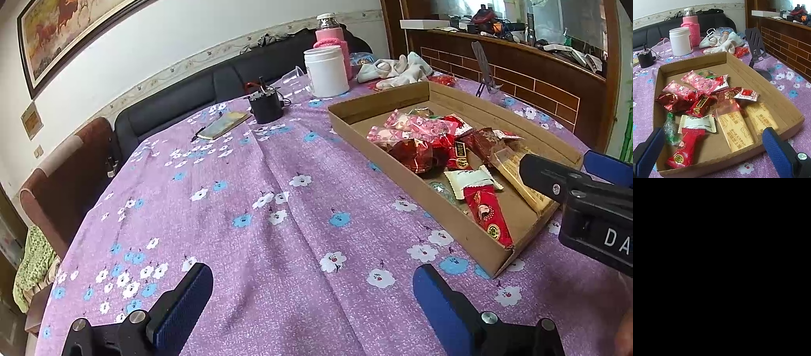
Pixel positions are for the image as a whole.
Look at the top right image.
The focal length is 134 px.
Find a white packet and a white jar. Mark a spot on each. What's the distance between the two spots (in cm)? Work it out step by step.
White packet: at (698, 123), depth: about 19.7 cm
White jar: at (681, 41), depth: about 47.6 cm
Difference across the image: about 25.8 cm
Depth difference = 47.6 - 19.7 = 27.9 cm
Distance = sqrt(difference across the image^2 + depth difference^2) = sqrt(25.8^2 + 27.9^2) = 38.0 cm
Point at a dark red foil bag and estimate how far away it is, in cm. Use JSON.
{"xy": [669, 100], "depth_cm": 23.6}
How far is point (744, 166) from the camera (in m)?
0.151
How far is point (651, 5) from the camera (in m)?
1.318
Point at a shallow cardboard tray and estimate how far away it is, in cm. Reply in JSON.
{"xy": [771, 88], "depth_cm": 22.8}
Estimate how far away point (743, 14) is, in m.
1.673
